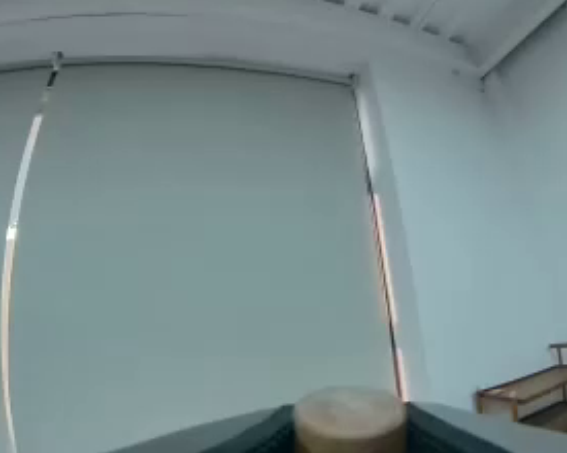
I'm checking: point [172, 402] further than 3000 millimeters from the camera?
nope

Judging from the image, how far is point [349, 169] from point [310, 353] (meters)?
Close to 1.003 meters.

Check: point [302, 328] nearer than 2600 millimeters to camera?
yep

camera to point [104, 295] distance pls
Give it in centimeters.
123.7 centimeters, roughly.

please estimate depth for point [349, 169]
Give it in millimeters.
1708 millimeters.

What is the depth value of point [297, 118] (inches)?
Maybe 68.6 inches.

